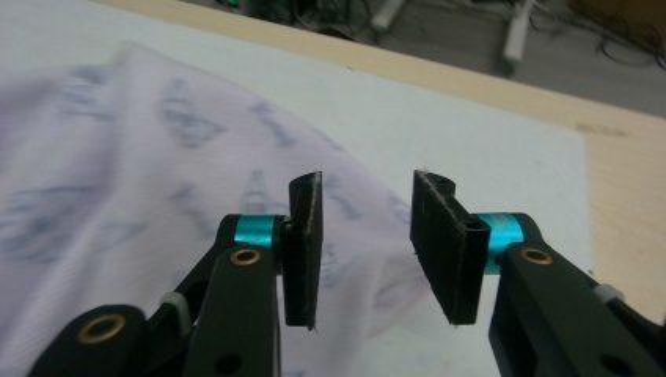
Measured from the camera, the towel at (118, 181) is 22.0 cm away.
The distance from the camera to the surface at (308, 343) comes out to 16.5 cm.
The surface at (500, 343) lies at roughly 7.0 cm from the camera.
